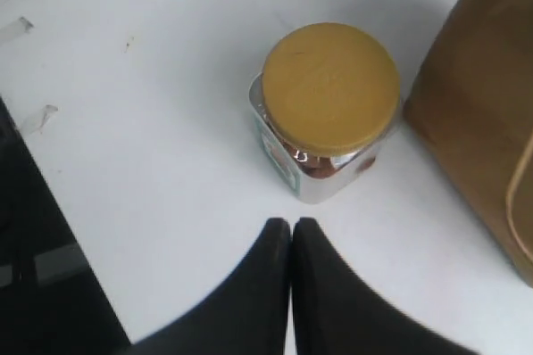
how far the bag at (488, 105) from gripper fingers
Approximately 23 centimeters.
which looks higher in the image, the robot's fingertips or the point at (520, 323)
The robot's fingertips.
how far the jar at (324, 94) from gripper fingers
Approximately 19 centimeters.
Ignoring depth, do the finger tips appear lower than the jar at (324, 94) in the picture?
Yes.
